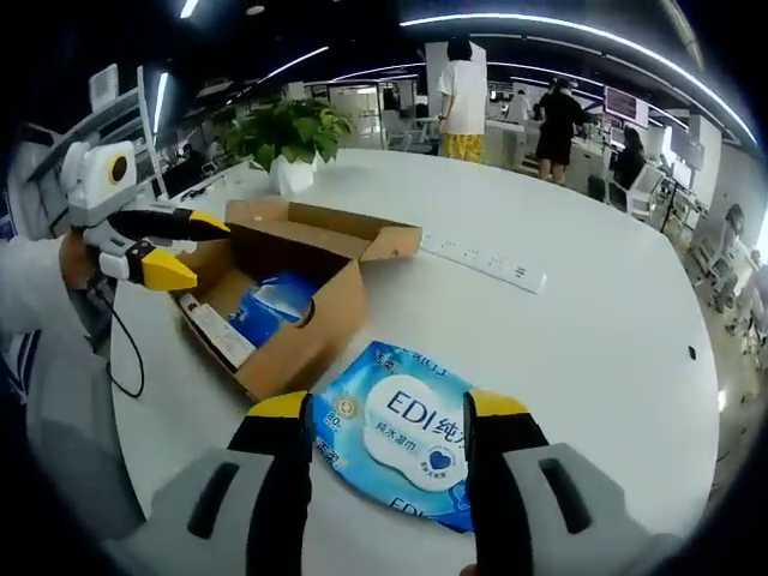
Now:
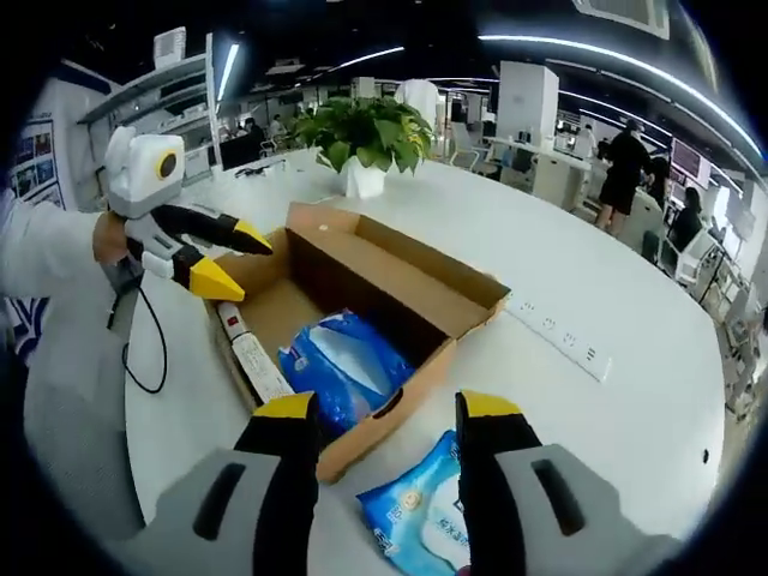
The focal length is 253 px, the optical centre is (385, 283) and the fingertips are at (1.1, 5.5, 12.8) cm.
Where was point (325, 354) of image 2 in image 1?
[263, 302]
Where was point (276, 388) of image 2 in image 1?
[225, 334]
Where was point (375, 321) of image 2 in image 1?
[303, 274]
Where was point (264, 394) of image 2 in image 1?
[219, 344]
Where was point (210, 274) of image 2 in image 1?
[163, 263]
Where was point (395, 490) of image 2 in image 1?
[326, 395]
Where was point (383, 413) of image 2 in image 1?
[303, 324]
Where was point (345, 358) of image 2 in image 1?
[279, 302]
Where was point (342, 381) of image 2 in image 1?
[276, 317]
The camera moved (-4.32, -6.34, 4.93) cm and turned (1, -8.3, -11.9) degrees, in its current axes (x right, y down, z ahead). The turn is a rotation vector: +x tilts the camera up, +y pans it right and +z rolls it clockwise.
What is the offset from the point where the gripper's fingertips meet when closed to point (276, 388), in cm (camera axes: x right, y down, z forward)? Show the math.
Match in image 1: (225, 334)
Lens distortion: too large to triangulate
Depth by eye: about 18.1 cm
Right of the camera: about -8.9 cm
Down from the camera: about 8.6 cm
Offset = (right, down, depth) - fingertips = (-8.9, 8.6, 18.1) - (1.1, 5.5, 12.8) = (-10.0, 3.1, 5.3) cm
Is that point where the fingertips would close? no
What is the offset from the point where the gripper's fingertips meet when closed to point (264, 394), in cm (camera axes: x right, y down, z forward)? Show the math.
Match in image 1: (219, 344)
Lens distortion: too large to triangulate
Depth by eye: about 17.6 cm
Right of the camera: about -9.9 cm
Down from the camera: about 9.0 cm
Offset = (right, down, depth) - fingertips = (-9.9, 9.0, 17.6) - (1.1, 5.5, 12.8) = (-11.0, 3.5, 4.8) cm
Is that point where the fingertips would close? no
